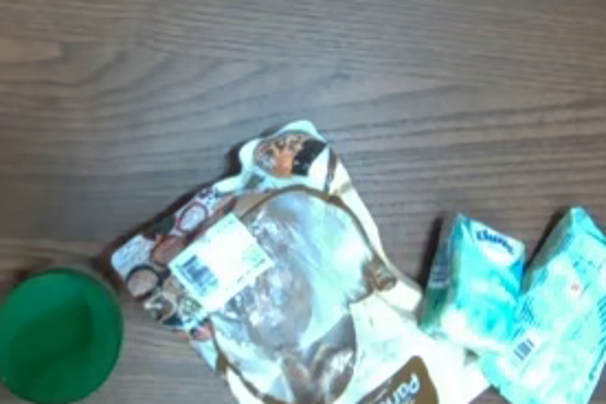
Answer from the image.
will need to grip the green lid, how wide is it
The green lid: about 6.3cm.
Before I do anything, I need to know how wide the teal packet at (475, 273) is.
Approximately 5.4cm.
Can you tell how far the green lid is from the camera?
Estimated at 35.7cm.
